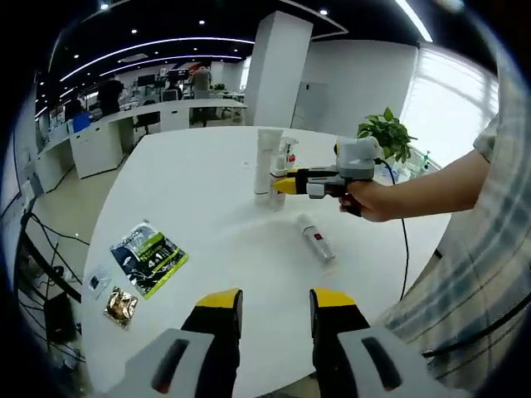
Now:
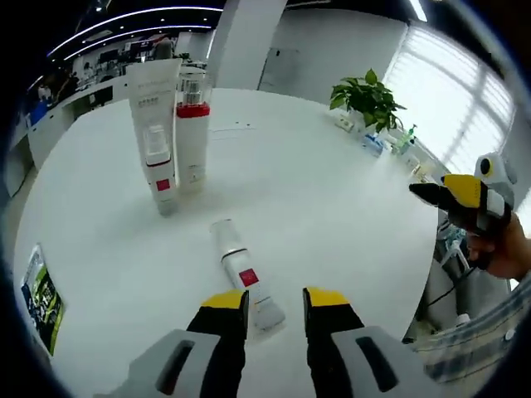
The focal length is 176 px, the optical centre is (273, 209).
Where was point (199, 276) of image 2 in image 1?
[290, 240]
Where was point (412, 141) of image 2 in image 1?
[426, 166]
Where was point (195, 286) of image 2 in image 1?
[288, 244]
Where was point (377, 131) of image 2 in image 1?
[397, 161]
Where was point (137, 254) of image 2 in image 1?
[252, 229]
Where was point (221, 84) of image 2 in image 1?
[260, 119]
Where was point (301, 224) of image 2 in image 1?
[339, 222]
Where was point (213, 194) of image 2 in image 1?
[290, 204]
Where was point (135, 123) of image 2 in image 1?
[258, 160]
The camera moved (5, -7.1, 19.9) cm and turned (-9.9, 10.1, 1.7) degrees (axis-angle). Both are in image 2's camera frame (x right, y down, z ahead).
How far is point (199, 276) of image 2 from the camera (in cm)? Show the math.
Match in image 1: (290, 240)
Lens distortion: too large to triangulate
Depth by eye: about 16.5 cm
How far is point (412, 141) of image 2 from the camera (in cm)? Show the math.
Match in image 1: (426, 166)
Lens distortion: too large to triangulate
Depth by eye: about 73.0 cm
